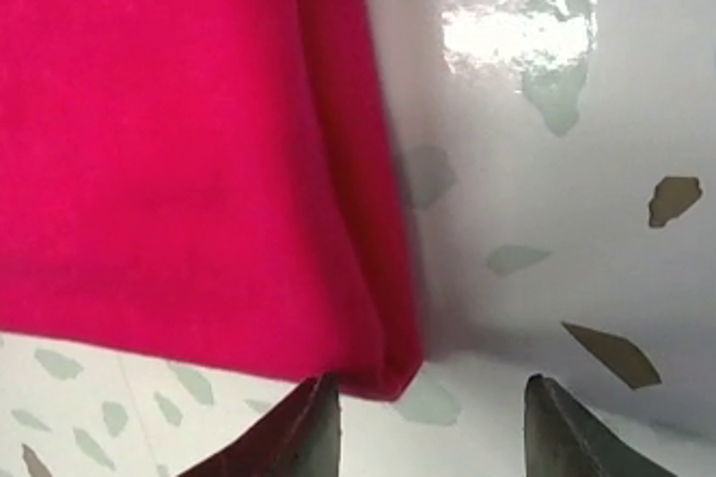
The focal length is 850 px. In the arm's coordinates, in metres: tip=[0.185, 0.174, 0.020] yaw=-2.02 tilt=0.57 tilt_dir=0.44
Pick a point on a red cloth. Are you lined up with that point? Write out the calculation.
Red cloth: pixel (54, 76)
Spot straight below the gripper: (464, 354)
Gap right in the picture ≈ -0.067 m
Gap up in the picture ≈ 0.051 m
Picture right, in the arm's axes = (cos(yaw), sin(yaw)) = (cos(-2.02), sin(-2.02)) = (-0.434, -0.901)
Picture up, in the arm's axes = (-sin(yaw), cos(yaw)) = (0.901, -0.434)
Move = gap right × picture right + gap up × picture up = -0.067 × (-0.434, -0.901) + 0.051 × (0.901, -0.434) = (0.075, 0.038) m
Goal = tip + move = (0.185, 0.174) + (0.075, 0.038) = (0.260, 0.212) m
Distance to move = √(0.075² + 0.038²) = 0.084 m
Lined up (within 0.02 m)? 0.084 ≥ 0.02, so no
